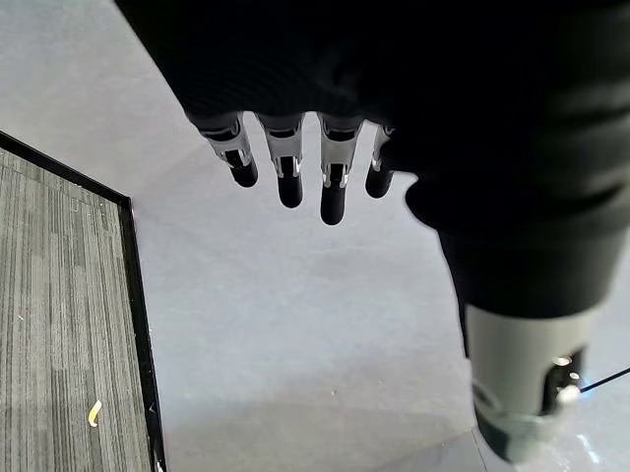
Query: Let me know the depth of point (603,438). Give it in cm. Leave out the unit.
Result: 44.9
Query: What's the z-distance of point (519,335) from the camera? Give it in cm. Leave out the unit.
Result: 6.9
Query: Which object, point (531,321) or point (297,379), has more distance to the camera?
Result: point (297,379)
